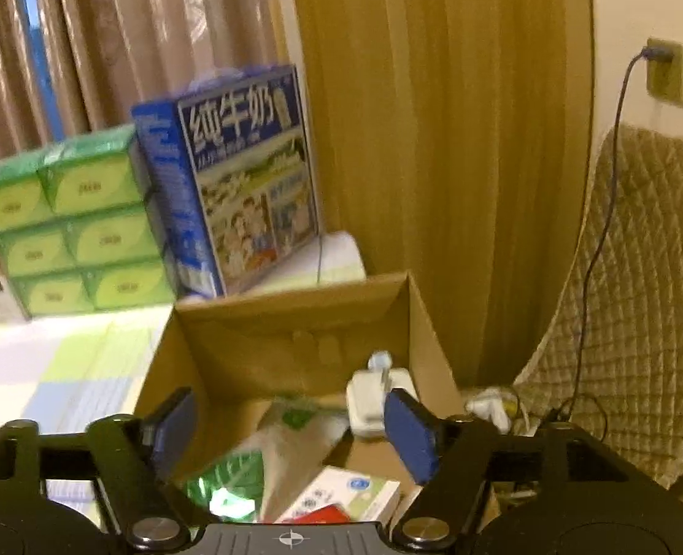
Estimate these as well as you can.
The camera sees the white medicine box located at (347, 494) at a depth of 30.1 cm.
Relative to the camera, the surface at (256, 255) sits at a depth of 62.2 cm.
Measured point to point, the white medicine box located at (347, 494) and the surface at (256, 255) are 38.9 cm apart.
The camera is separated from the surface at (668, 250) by 50.2 cm.
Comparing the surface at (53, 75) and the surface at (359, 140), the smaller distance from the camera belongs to the surface at (359, 140).
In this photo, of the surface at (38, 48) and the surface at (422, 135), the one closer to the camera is the surface at (422, 135).
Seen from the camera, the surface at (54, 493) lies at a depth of 32.3 cm.
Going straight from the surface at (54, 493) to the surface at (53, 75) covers 134.5 cm.
